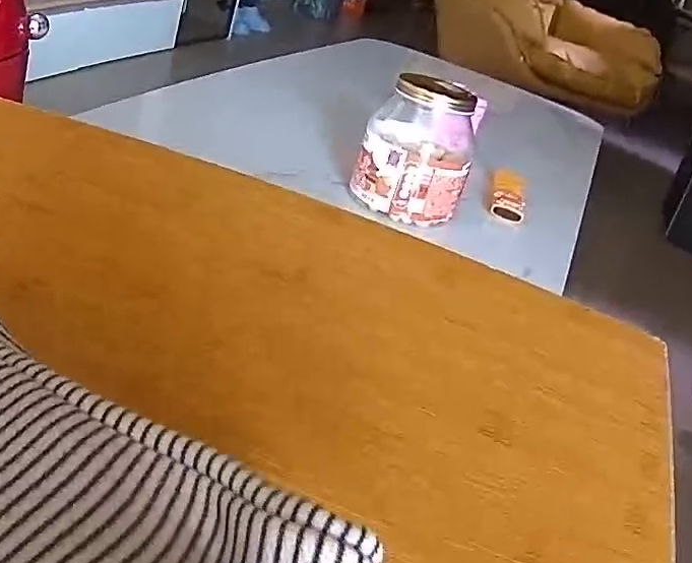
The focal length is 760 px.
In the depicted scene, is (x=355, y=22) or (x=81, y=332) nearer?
(x=81, y=332)

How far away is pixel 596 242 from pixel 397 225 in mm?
1534

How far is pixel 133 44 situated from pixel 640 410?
100.96 inches

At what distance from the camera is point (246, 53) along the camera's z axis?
2999 mm

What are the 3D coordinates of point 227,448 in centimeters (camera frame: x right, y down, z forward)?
(-4.3, 5.9, 26.5)

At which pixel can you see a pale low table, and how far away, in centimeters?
(279,100), 108.0 centimeters

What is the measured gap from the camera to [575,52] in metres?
2.217

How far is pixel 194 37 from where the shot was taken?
2.948m

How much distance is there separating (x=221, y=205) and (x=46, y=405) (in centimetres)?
27.1

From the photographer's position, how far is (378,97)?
124.0 centimetres

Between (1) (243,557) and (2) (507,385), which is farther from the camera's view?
(2) (507,385)

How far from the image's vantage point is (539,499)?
282 millimetres

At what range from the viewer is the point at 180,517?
0.158 m

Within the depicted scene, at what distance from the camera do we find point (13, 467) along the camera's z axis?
6.31 inches

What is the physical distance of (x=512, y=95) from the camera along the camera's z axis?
1603mm

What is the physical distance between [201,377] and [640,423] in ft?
0.696

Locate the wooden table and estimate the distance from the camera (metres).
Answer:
(279,333), 0.339 metres

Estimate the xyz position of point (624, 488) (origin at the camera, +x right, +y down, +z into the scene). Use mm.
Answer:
(120, 86, 301)

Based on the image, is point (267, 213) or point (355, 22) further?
point (355, 22)

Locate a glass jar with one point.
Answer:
(417, 150)
